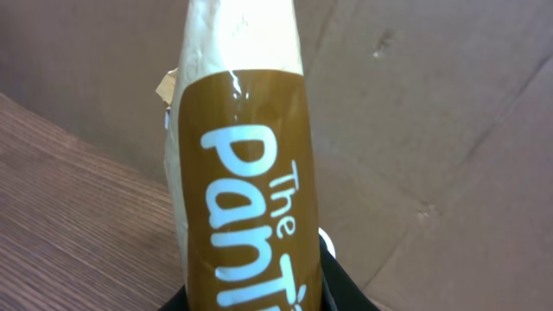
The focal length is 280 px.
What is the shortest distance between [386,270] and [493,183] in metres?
0.128

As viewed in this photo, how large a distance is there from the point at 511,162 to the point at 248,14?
234 millimetres

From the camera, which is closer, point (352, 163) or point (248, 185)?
point (248, 185)

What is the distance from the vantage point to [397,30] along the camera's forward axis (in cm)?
20.1

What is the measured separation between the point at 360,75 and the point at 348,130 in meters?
0.046

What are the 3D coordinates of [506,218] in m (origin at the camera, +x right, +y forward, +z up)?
(0.186, 0.222, -0.051)

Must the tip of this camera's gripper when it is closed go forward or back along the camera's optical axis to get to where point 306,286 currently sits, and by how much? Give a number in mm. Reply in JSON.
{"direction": "back", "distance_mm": 30}

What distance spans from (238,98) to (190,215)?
2.9cm

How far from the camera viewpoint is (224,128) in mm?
61

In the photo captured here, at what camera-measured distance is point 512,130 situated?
0.651 feet

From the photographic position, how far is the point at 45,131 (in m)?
0.332

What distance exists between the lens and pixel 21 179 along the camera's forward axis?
0.876 feet

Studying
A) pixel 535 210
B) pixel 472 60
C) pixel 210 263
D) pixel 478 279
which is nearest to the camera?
pixel 210 263

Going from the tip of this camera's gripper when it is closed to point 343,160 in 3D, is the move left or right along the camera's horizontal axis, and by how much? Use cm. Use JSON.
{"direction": "right", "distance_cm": 6.3}

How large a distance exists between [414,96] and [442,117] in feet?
0.088

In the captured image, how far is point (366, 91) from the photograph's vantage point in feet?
0.733

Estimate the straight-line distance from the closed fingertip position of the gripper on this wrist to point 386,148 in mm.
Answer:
174

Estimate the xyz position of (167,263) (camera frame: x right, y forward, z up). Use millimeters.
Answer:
(-93, 244, -96)

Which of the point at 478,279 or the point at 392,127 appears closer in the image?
the point at 392,127

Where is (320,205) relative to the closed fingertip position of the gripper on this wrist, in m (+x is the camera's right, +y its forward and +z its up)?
(0.046, 0.184, -0.016)

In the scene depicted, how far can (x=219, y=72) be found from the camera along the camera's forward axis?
0.062 m

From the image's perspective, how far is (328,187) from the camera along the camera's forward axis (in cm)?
26.8

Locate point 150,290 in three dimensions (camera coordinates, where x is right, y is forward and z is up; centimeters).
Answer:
(-9.8, 22.0, -10.8)

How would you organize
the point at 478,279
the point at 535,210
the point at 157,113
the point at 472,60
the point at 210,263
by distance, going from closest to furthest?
the point at 210,263 < the point at 472,60 < the point at 535,210 < the point at 478,279 < the point at 157,113

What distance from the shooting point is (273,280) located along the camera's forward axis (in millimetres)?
60

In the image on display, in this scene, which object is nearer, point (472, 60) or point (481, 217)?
point (472, 60)

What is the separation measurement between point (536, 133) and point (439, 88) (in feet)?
0.234
